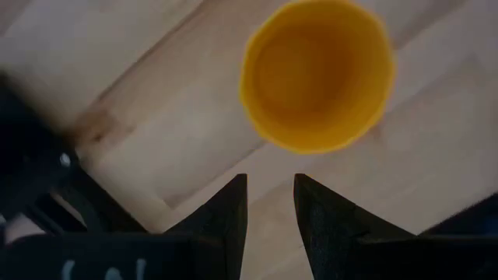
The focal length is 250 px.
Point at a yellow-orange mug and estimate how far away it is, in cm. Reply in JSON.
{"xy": [317, 78], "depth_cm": 23.2}
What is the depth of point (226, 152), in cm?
26.3
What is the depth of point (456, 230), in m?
0.289
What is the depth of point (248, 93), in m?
0.156
